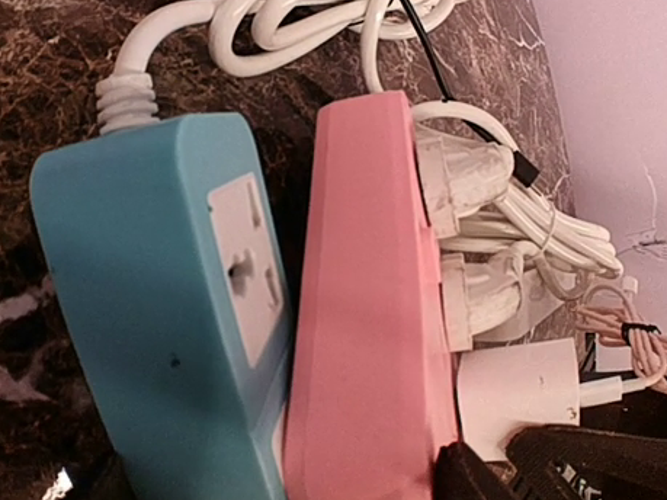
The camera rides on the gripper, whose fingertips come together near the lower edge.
Judging by eye, the blue strip at <153, 298> is 8 cm from the camera.
You point straight at the blue strip at <153, 298> after moving 2 cm left and 4 cm up.
